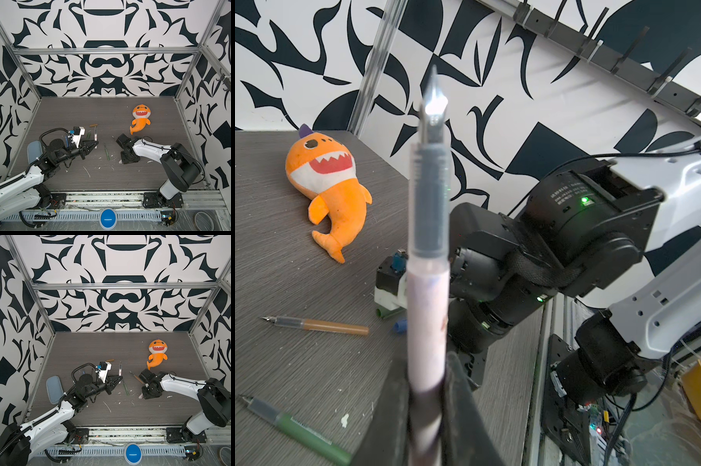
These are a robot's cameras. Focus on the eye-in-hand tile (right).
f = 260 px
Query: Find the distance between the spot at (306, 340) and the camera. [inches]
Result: roughly 10.9 inches
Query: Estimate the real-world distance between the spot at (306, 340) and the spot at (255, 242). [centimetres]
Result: roughly 15.7 centimetres
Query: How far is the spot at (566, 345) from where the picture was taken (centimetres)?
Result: roughly 55.5 centimetres
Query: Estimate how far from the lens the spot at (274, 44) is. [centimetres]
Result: roughly 46.2 centimetres
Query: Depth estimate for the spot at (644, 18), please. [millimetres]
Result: roughly 538 millimetres
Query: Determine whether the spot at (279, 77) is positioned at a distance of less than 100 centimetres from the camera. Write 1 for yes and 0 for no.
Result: 1
